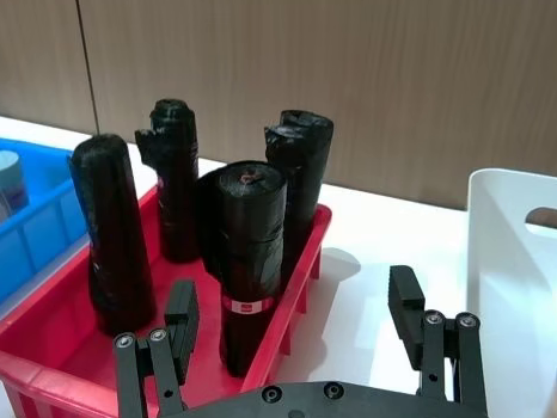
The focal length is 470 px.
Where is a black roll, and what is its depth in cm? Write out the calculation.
Location: (99, 161)
Edges: (90, 237), (141, 229)
Size in the image = √((141 − 90)² + (237 − 229)²) = 52 px
Real size ≈ 3.6 cm
Distance = focal length × real size / size in the image = 470 × 3.6 / 52 = 32.5 cm
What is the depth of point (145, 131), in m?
0.41
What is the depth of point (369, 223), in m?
0.54
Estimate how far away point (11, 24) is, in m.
0.70
